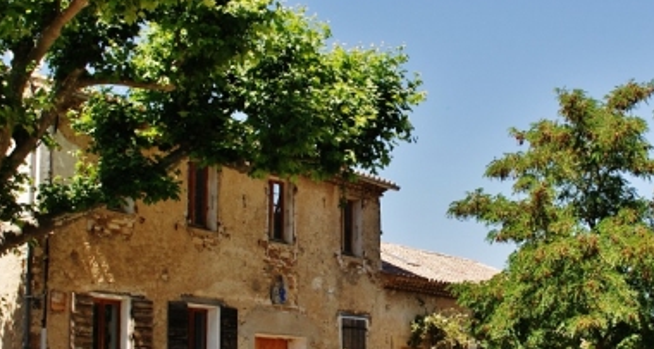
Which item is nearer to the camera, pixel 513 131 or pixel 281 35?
pixel 281 35

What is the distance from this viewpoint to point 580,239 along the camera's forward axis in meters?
18.9

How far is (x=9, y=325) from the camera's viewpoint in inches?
613

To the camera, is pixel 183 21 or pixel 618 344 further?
pixel 618 344

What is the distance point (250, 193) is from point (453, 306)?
7.69 m

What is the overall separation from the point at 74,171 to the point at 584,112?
9.98 metres

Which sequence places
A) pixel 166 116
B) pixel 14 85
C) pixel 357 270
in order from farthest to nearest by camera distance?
pixel 357 270 → pixel 166 116 → pixel 14 85

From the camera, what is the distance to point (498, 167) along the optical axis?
815 inches

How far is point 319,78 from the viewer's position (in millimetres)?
15642

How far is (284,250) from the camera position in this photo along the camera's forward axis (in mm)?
20637

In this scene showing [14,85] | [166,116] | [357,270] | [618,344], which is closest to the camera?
[14,85]

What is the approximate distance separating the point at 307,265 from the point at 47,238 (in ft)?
21.7

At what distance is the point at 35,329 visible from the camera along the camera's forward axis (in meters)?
15.6

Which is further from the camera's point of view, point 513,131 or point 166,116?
point 513,131

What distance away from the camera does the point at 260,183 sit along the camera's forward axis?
20.3 m

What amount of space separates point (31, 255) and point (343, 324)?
810 centimetres

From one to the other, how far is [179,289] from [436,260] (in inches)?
518

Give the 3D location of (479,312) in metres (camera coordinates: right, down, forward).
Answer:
(3.18, 2.88, 20.99)

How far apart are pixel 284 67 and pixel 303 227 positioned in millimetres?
6574

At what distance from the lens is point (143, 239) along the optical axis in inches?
690

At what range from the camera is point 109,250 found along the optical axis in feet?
55.3

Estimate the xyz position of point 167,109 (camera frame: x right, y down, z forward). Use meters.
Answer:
(-2.33, -0.96, 15.21)

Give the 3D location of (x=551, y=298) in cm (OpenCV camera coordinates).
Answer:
(423, 233, 1882)
